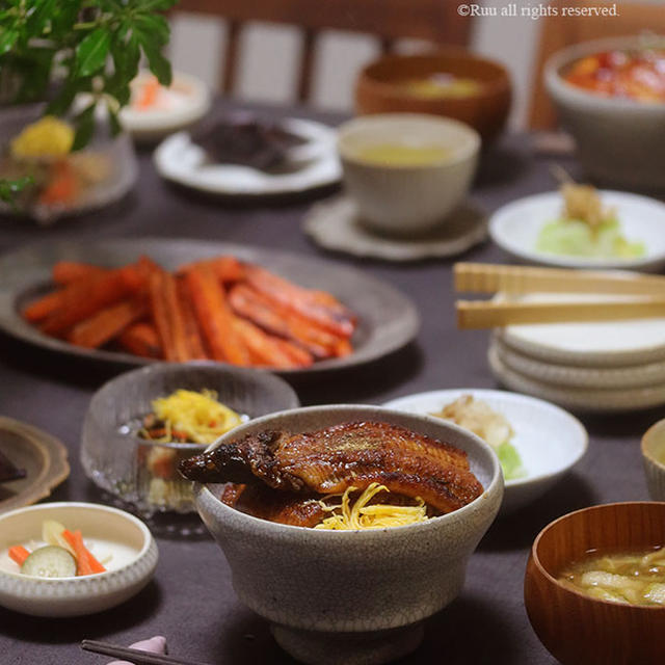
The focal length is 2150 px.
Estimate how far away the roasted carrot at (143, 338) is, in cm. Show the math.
Endpoints: (117, 340), (159, 340)
Physical span ≈ 2.9 cm
Apparent span = 159 - 117 = 42 px
Distance = focal length × physical span / apparent span = 2150 × 2.9 / 42 = 148.5 cm
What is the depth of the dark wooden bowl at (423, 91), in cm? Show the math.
Endpoints: (358, 74), (511, 110)
Physical span ≈ 13.6 cm
Apparent span = √((511 - 358)² + (110 - 74)²) = 157 px
Distance = focal length × physical span / apparent span = 2150 × 13.6 / 157 = 186.2 cm
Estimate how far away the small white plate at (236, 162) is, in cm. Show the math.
Endpoints: (153, 156), (338, 156)
Physical span ≈ 15.7 cm
Apparent span = 338 - 153 = 185 px
Distance = focal length × physical span / apparent span = 2150 × 15.7 / 185 = 182.5 cm
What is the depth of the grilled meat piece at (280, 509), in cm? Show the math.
Endpoints: (221, 495), (326, 515)
Physical span ≈ 5.5 cm
Apparent span = √((326 - 221)² + (515 - 495)²) = 107 px
Distance = focal length × physical span / apparent span = 2150 × 5.5 / 107 = 110.5 cm
